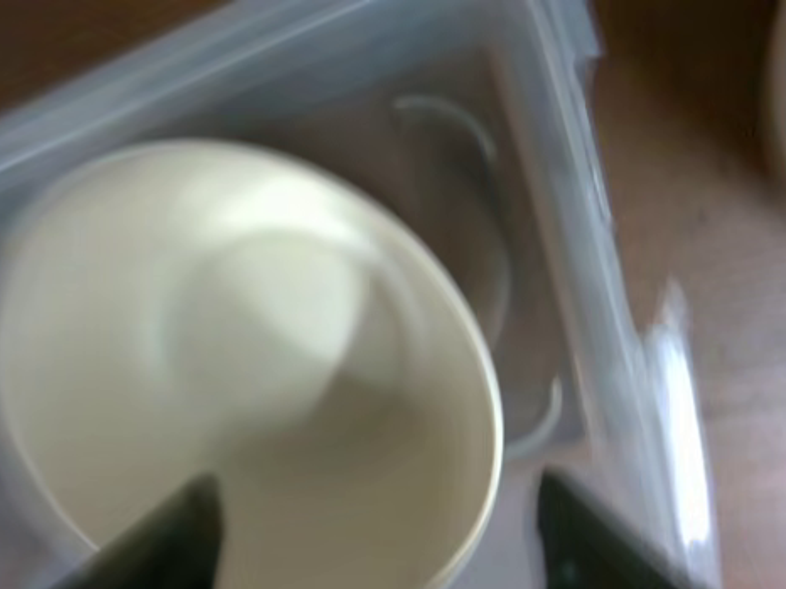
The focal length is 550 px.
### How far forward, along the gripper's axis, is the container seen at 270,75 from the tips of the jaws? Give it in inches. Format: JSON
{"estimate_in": 5.7}

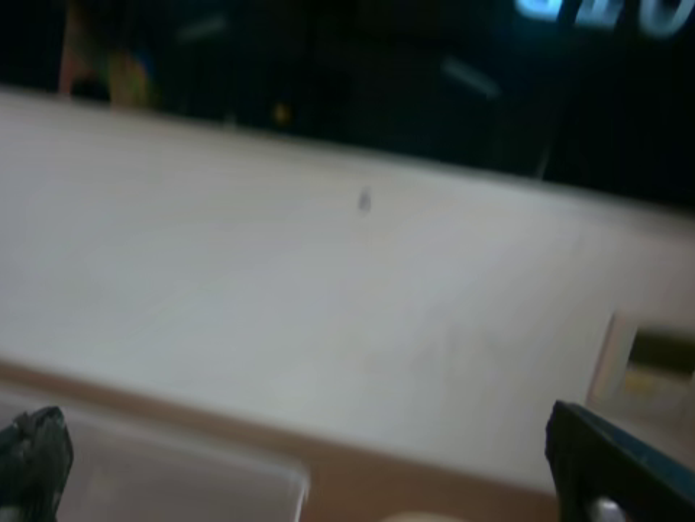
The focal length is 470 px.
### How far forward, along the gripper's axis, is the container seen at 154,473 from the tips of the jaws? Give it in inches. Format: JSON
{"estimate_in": 8.6}

